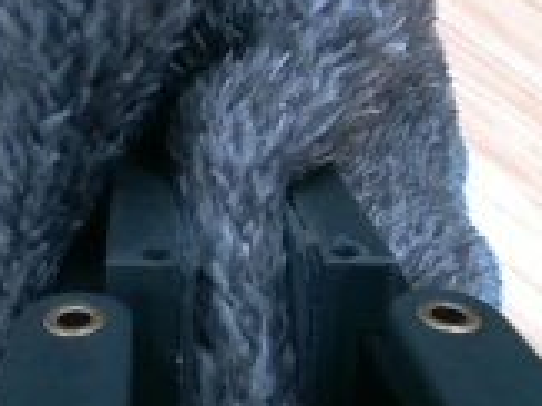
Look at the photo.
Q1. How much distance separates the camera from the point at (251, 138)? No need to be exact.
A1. 8 centimetres

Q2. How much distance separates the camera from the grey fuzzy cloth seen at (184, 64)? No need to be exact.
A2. 9 centimetres

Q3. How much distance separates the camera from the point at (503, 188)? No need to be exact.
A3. 23 centimetres

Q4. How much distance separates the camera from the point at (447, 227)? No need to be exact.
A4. 11 centimetres

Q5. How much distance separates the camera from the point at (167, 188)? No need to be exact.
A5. 9 centimetres

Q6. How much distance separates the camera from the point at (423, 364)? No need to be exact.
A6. 7 centimetres

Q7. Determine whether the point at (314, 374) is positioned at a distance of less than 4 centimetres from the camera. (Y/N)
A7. N

